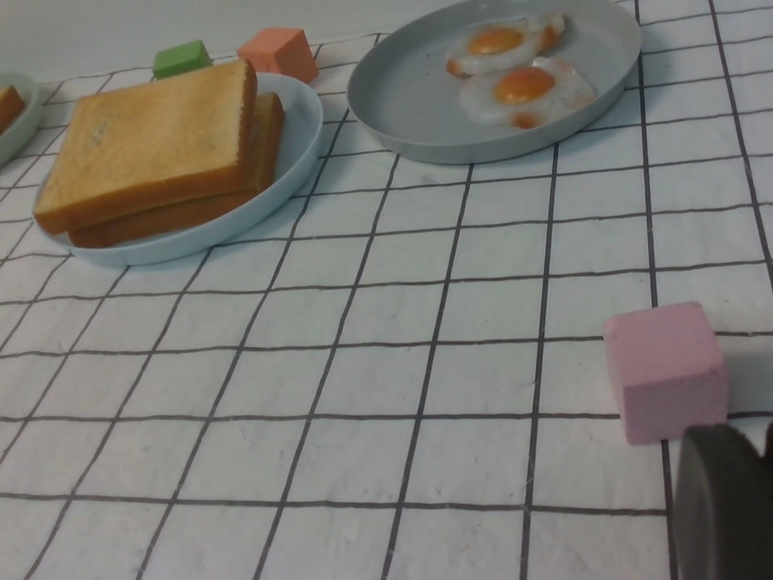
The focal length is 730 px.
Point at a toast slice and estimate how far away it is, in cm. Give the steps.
Location: (155, 151)
Endpoints: (51, 170), (250, 122)
Size in the image = √((250 − 51)² + (170 − 122)²) = 205 px
True size ≈ 12.1 cm
Distance from the camera = focal length × true size / size in the image = 730 × 12.1 / 205 = 43.1 cm
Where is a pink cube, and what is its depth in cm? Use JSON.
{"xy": [667, 363], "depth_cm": 25.0}
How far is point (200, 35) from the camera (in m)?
0.633
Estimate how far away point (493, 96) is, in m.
0.457
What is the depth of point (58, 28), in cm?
72.4
